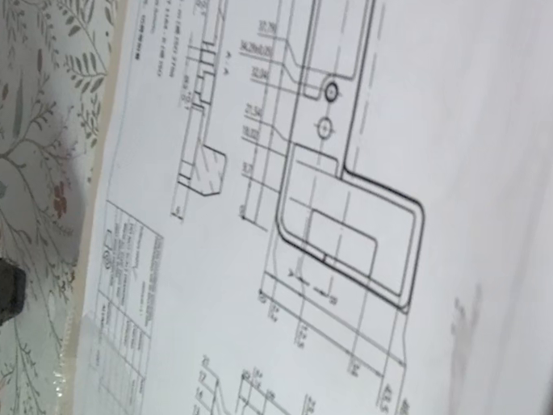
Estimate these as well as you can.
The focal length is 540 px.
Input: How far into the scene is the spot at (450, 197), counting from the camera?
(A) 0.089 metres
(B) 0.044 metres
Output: (A) 0.089 metres
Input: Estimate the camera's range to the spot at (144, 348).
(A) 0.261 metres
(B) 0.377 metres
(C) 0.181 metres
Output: (C) 0.181 metres
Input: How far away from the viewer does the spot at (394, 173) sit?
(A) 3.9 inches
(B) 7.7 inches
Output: (A) 3.9 inches
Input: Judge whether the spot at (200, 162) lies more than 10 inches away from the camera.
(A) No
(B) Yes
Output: (A) No
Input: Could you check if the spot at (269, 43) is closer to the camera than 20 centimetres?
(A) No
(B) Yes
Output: (B) Yes
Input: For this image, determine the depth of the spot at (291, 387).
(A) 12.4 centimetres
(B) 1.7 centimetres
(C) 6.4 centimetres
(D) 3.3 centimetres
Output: (A) 12.4 centimetres
